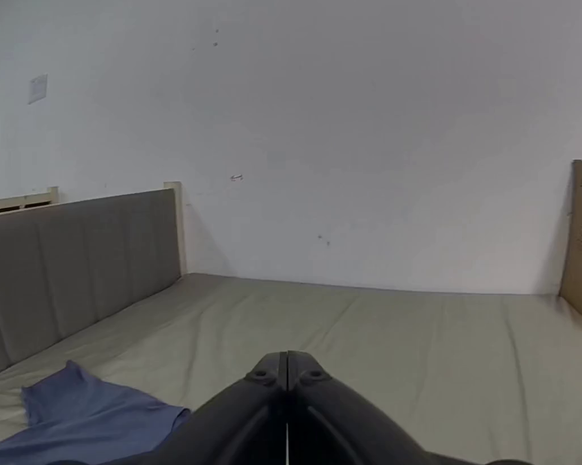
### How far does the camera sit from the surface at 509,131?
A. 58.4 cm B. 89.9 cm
B

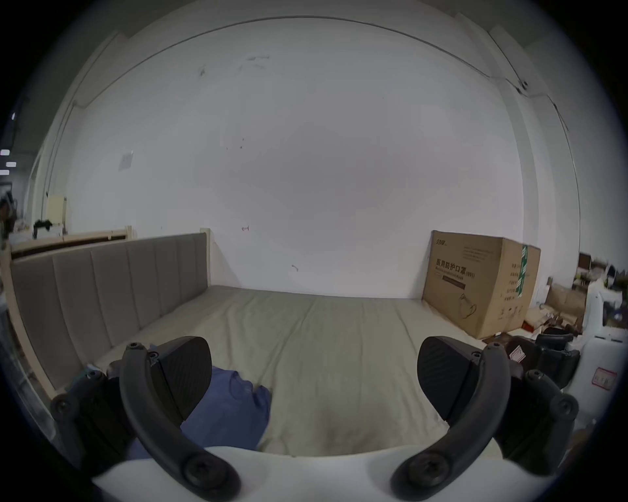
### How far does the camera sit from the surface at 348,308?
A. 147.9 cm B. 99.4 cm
B

